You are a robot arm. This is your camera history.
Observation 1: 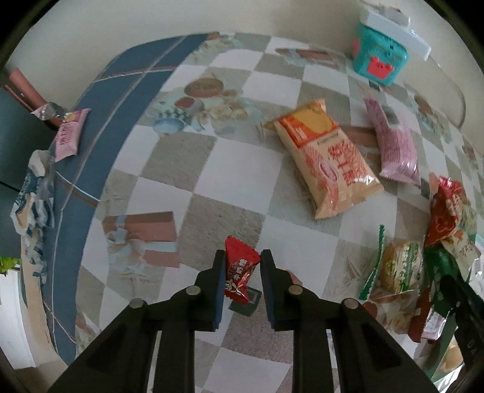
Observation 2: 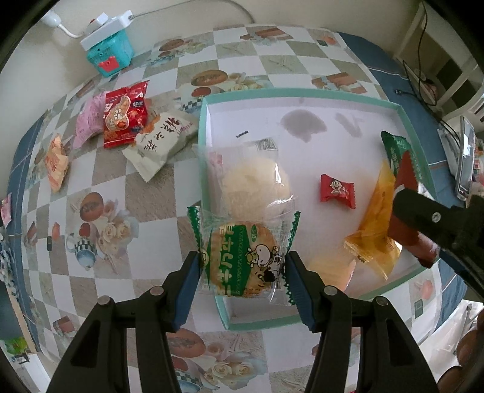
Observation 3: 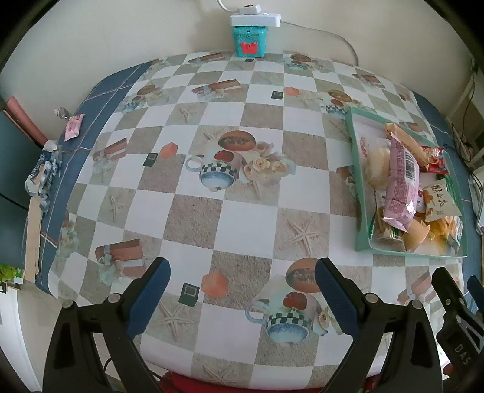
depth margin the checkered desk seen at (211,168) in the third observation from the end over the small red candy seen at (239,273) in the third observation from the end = 4.5 cm
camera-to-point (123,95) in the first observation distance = 21.2 cm
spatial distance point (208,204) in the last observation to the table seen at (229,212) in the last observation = 2.9 cm
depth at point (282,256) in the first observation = 14.1 cm
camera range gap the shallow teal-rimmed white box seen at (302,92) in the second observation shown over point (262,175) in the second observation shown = 4.0 cm
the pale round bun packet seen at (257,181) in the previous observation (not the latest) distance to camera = 13.6 cm
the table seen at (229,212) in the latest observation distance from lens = 21.7 cm
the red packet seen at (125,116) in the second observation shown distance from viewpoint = 17.6 cm
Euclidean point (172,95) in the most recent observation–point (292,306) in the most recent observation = 40.8 cm
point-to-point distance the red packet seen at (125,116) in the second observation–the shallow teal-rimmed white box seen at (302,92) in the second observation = 21.3 cm
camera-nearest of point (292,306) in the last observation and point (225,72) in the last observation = point (292,306) in the last observation
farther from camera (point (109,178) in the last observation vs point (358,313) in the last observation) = point (109,178) in the last observation
